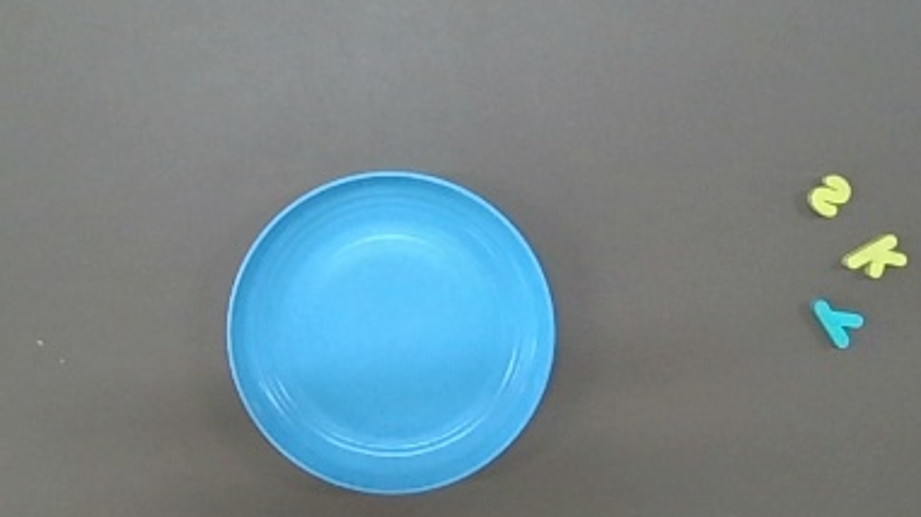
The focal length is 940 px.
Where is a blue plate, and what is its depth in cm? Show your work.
Position in the image: (392, 322)
Opposite edges: (276, 218), (504, 445)
Size in the image = √((504 − 276)² + (445 − 218)²) = 322 px
Actual size ≈ 19.5 cm
Distance = focal length × actual size / size in the image = 940 × 19.5 / 322 = 56.9 cm
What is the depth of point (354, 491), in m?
0.601
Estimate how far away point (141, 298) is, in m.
0.588
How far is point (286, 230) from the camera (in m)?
0.568
